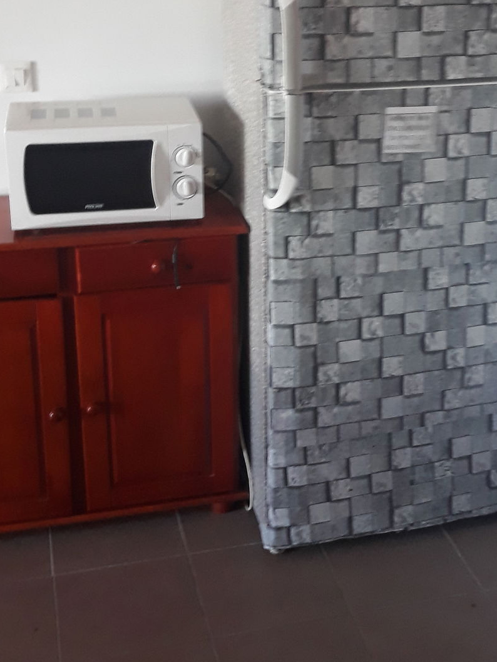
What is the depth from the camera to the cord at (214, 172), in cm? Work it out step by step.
Opposite edges: (210, 134), (211, 189)
Actual size across the view ≈ 14.9 cm
Size in pixels = √((211 - 210)² + (189 - 134)²) = 55 px
Focal length ≈ 1040 px
Depth = focal length × actual size / size in pixels = 1040 × 14.9 / 55 = 281.7 cm
